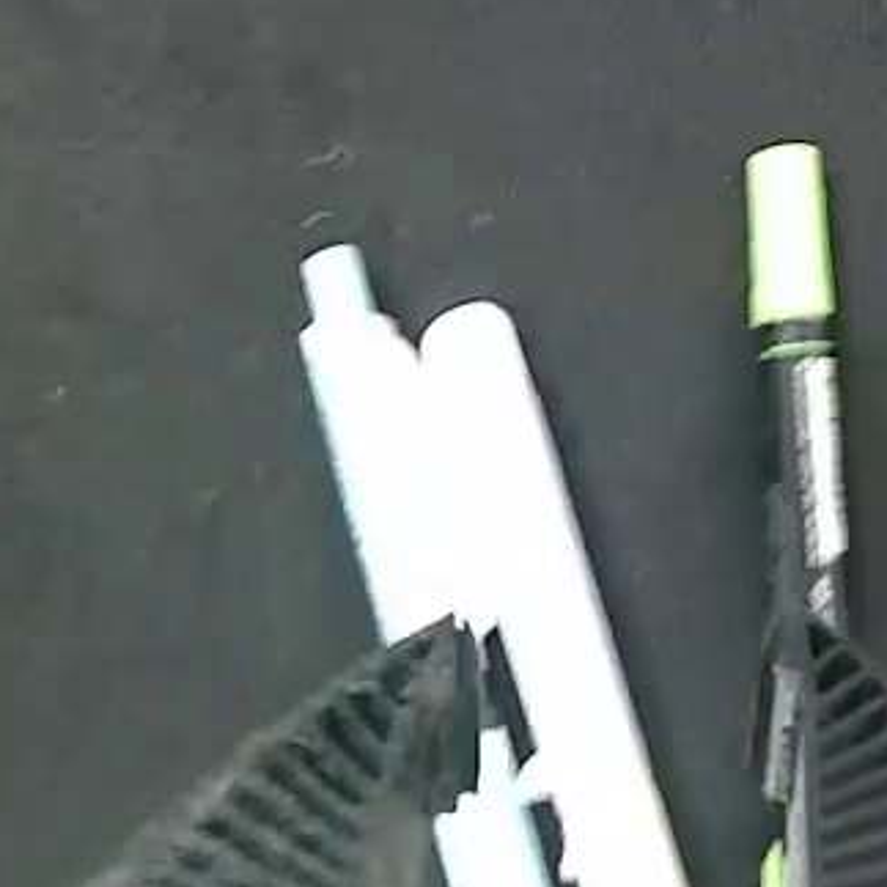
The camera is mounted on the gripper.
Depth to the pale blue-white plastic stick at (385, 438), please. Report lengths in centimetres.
Approx. 17.9 centimetres
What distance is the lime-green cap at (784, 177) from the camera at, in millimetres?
Approx. 184 millimetres
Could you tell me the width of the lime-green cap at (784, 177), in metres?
Approx. 0.011 metres
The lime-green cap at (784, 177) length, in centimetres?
Approx. 2.6 centimetres
